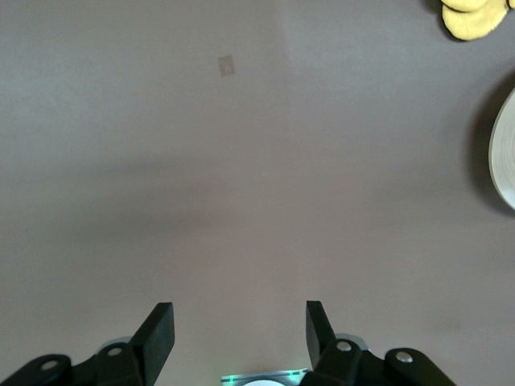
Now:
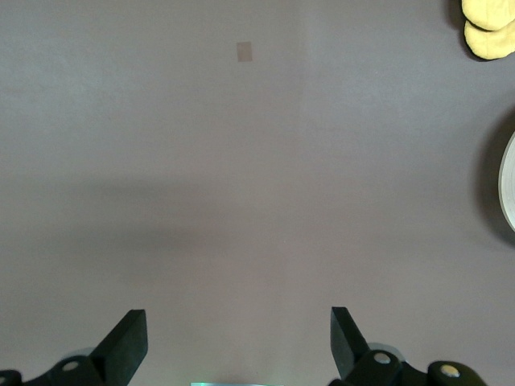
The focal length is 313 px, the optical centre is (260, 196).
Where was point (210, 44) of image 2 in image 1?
[192, 63]
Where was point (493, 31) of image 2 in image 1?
[471, 12]
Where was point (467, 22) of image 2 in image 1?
[444, 6]
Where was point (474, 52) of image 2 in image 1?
[454, 35]
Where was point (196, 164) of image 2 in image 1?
[196, 180]
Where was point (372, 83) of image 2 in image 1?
[356, 79]
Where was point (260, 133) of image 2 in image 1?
[253, 143]
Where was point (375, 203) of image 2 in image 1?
[372, 194]
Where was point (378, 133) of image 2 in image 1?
[367, 126]
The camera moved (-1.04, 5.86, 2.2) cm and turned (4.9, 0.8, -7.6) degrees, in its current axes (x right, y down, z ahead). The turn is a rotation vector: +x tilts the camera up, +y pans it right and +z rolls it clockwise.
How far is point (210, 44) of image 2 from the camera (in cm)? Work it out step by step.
Same point in image 1: (192, 63)
Lens distortion: small
Corrected for the turn = (192, 63) rotated by (-4.9, -0.8, 7.6) degrees = (206, 85)
Parallax in y = 85 - 44 = 41 px
Pixels from centre = 85 - 196 = -111 px
Depth = (focal length * move down - pixels from centre * move ahead) / parallax = (313 * 5.86 - (-111) * 2.2) / 41 = (1834.18 - (-244.2)) / 41 = 2078.38 / 41 = 50.7 cm
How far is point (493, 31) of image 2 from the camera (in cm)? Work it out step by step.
Same point in image 1: (471, 12)
Lens distortion: small
Corrected for the turn = (471, 12) rotated by (-4.9, -0.8, 7.6) degrees = (476, 75)
Parallax in y = 75 - 31 = 44 px
Pixels from centre = 75 - 196 = -121 px
Depth = (focal length * move down - pixels from centre * move ahead) / parallax = (313 * 5.86 - (-121) * 2.2) / 44 = (1834.18 - (-266.2)) / 44 = 2100.38 / 44 = 47.7 cm
